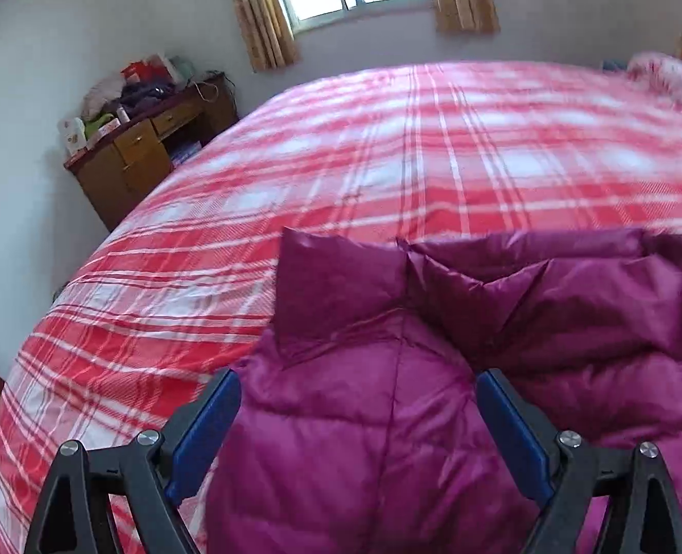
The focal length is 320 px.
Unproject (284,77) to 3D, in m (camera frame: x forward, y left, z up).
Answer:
(1.878, 0.408, 1.396)

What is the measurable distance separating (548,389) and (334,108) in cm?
68.4

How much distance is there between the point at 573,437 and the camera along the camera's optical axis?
58 mm

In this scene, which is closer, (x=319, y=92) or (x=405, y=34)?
(x=319, y=92)

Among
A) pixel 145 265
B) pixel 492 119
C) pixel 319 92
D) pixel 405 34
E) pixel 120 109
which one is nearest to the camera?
pixel 145 265

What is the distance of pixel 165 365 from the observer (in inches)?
8.40

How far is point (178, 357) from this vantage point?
0.712 feet

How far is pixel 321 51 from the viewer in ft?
5.562

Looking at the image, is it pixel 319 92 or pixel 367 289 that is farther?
pixel 319 92

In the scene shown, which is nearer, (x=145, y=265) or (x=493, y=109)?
(x=145, y=265)

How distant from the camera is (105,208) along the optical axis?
1533mm

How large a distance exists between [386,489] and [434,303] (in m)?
0.084

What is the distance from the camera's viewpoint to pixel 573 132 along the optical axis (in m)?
0.325

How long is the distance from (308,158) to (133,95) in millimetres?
1791

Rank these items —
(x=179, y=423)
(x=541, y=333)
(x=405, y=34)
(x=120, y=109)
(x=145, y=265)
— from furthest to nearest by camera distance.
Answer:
(x=405, y=34)
(x=120, y=109)
(x=145, y=265)
(x=541, y=333)
(x=179, y=423)

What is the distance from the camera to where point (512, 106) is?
0.441m

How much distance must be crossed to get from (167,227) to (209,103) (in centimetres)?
194.7

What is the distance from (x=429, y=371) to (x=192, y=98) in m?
2.229

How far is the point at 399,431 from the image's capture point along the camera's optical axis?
0.111 meters

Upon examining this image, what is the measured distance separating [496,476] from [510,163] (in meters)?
0.311

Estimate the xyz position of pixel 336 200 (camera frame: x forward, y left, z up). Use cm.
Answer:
(32.0, 0.5, 7.9)

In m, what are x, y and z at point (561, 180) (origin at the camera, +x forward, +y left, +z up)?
(0.253, -0.223, 0.100)

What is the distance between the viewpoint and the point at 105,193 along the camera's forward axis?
56.50 inches
